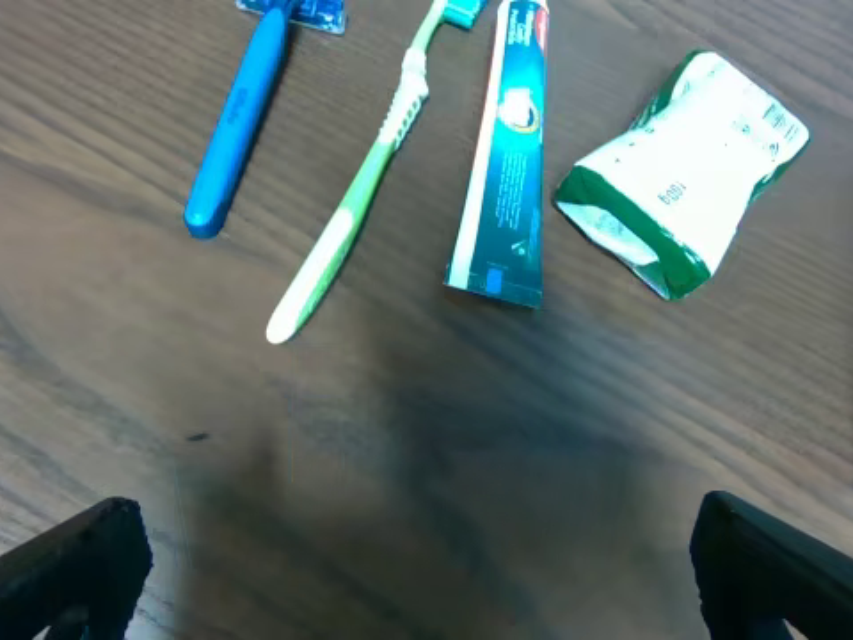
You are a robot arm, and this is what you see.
1. what's the side-to-side gap from the fingers to the toothpaste tube at (494,265)
In inches, please. Tell me briefly.
Maybe 1.2 inches to the right.
2. To point the jaws dead-on at the green Dettol soap packet, how much should they move horizontally and vertically in the end effector's frame? In inches, please. Tell me briefly.
About 3.2 inches to the right and 1.1 inches up.
3. Gripper aimed at the blue razor, within 1.5 inches? True or false?
false
